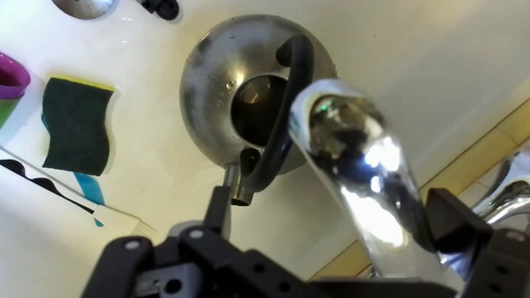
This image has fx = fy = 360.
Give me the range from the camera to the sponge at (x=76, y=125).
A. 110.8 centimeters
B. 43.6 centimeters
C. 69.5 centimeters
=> B.
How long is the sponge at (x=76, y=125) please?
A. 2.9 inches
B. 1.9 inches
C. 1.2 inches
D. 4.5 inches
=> D.
